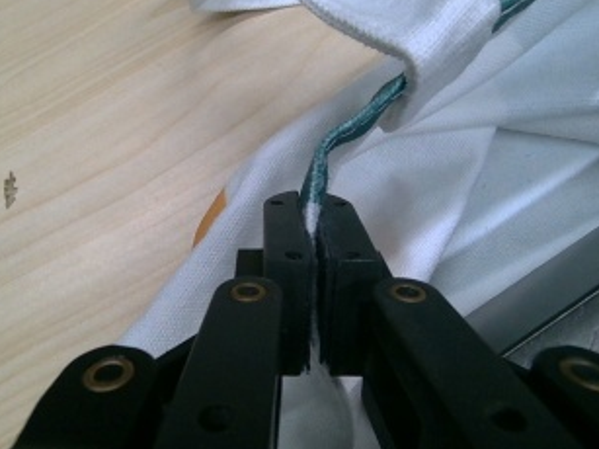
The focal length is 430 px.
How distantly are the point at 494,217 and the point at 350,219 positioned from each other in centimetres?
9.4

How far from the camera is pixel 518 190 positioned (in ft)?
0.57

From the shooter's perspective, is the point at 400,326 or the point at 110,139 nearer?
the point at 400,326

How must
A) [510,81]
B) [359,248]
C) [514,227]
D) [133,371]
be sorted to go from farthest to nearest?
[514,227], [510,81], [359,248], [133,371]

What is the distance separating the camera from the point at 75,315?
164 millimetres

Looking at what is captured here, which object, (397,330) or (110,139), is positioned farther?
(110,139)

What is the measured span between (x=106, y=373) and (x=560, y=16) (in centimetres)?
17.0

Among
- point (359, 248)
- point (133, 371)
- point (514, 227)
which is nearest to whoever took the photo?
point (133, 371)

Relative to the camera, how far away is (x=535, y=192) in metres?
0.17

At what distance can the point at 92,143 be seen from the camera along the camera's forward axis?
18.0 cm

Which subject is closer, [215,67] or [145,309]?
[145,309]

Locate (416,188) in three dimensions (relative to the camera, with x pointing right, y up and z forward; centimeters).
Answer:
(4.2, 1.3, 15.4)

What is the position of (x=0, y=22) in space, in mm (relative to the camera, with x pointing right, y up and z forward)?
(-143, 97, 195)

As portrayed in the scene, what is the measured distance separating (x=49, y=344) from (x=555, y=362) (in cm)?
17.0

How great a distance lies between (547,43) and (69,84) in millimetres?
192

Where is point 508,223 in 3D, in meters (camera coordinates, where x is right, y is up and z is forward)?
(0.082, 0.000, 0.170)

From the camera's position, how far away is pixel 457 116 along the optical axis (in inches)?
6.03

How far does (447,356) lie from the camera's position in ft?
0.20

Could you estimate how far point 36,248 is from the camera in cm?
17.0

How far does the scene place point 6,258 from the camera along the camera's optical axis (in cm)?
16.9

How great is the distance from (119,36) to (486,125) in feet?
0.54

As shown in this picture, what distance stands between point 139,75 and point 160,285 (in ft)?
0.32

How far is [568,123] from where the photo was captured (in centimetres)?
16.1
